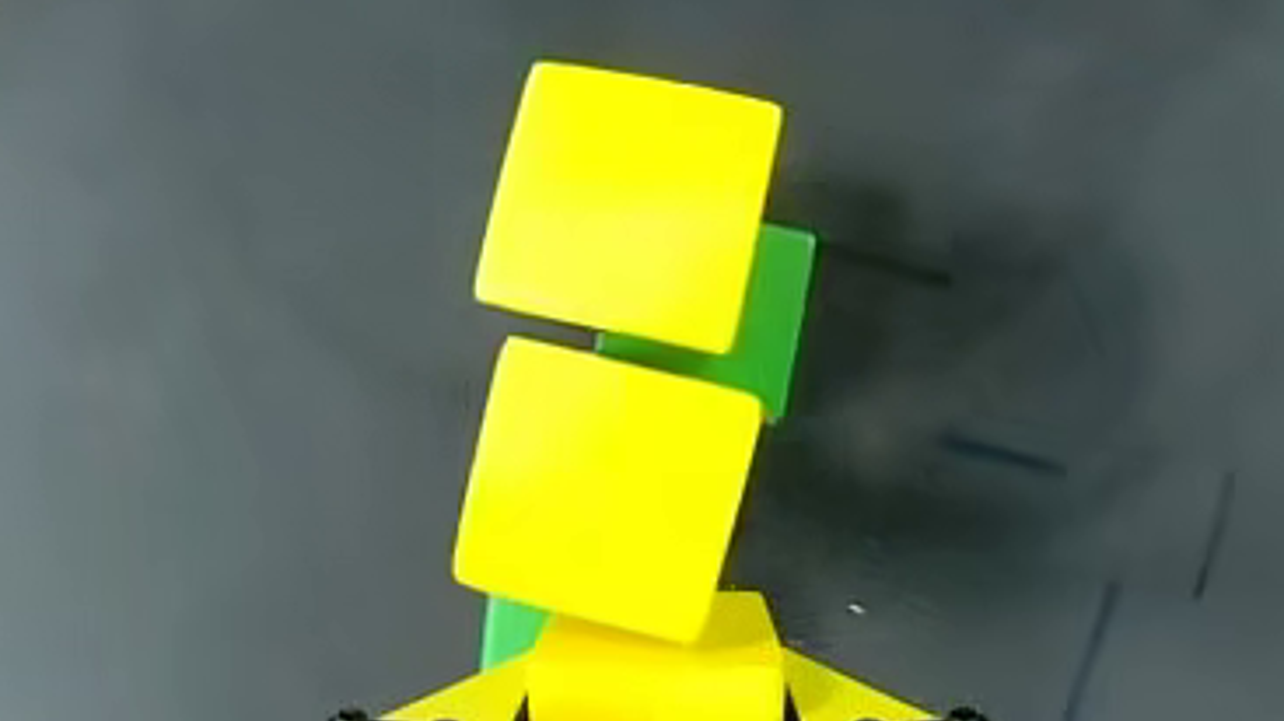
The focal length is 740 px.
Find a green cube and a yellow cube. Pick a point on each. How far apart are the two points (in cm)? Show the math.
Green cube: at (757, 362), depth ≈ 9.8 cm
Yellow cube: at (628, 215), depth ≈ 8.2 cm
Difference in the image plane ≈ 2.3 cm
Depth difference = 9.8 − 8.2 = 1.6 cm
Distance = √(difference in the image plane² + depth difference²) = √(2.3² + 1.6²) = 2.8 cm
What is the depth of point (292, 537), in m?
0.174
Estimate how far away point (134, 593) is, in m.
0.177
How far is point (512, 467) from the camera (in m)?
0.081
